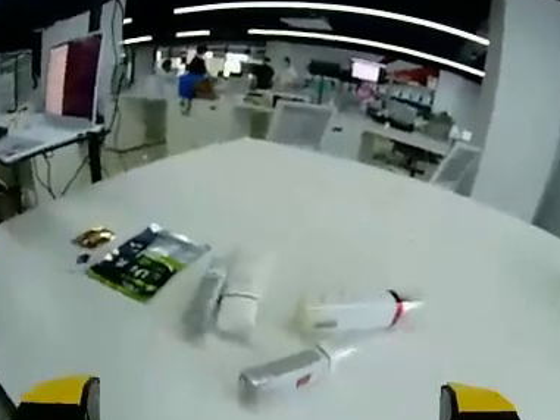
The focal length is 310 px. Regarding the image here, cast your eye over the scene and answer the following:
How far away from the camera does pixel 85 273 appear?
36.3 cm

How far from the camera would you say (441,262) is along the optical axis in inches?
20.97

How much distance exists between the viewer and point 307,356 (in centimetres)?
26.7

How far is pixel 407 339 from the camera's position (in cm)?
33.8

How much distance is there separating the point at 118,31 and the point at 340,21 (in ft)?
12.67

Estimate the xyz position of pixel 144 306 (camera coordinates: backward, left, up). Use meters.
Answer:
(-0.331, 0.160, -0.112)

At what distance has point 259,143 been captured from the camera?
123.7 centimetres

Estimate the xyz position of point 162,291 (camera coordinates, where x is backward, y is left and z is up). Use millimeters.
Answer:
(-361, 148, -101)

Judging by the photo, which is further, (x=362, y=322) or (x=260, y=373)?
(x=362, y=322)

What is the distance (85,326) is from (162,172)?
1.829ft

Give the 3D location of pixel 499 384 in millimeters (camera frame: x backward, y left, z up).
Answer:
(-268, -278, -204)

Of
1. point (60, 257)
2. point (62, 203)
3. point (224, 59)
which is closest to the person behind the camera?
point (60, 257)

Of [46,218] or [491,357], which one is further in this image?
[46,218]

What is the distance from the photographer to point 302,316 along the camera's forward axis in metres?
0.33

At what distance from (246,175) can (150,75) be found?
3.13 metres

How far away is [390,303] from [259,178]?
542 millimetres

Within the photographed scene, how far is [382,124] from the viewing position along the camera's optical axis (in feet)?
9.70

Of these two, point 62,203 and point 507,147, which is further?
point 507,147

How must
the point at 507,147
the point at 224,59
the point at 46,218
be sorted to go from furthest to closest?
the point at 224,59 > the point at 507,147 > the point at 46,218

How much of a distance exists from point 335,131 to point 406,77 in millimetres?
3876

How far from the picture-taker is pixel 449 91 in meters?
5.08

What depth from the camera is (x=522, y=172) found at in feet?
7.25

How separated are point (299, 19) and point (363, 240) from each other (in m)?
5.94
